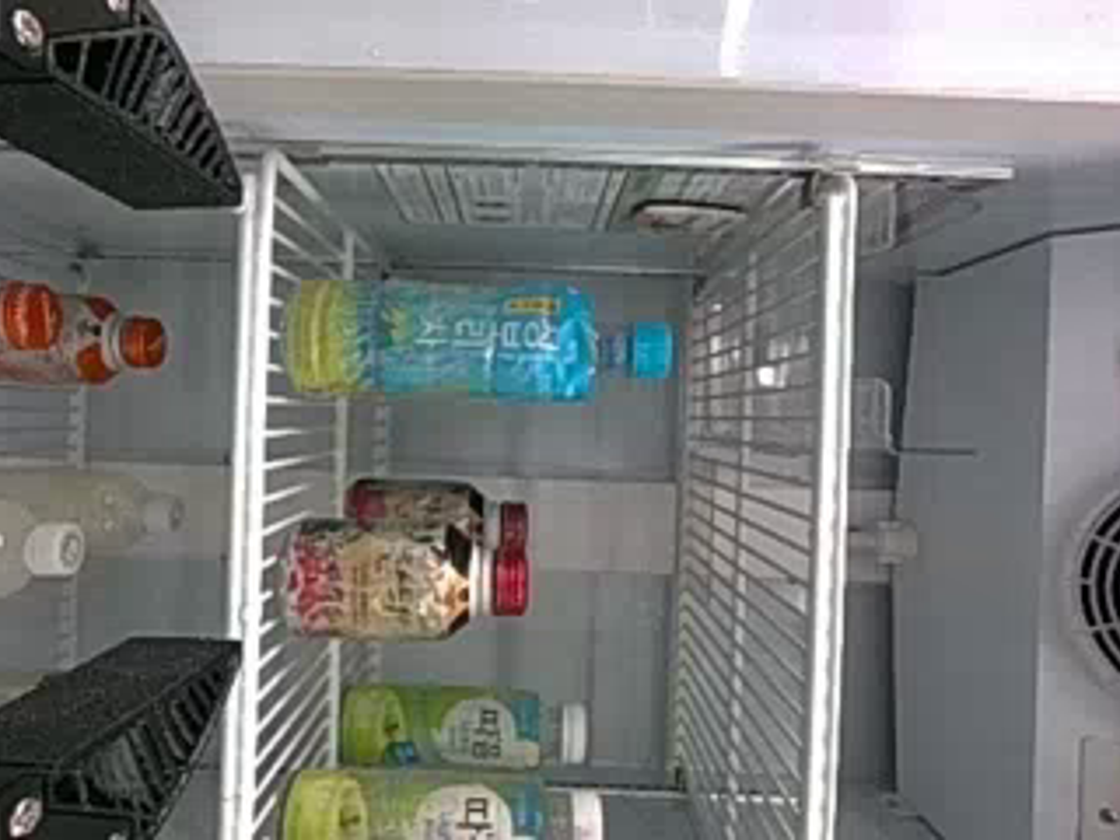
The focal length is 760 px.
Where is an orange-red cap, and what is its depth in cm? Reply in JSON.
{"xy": [29, 309], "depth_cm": 42.4}
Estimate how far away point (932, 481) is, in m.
0.635
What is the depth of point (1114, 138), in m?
0.344
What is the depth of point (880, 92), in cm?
31.2
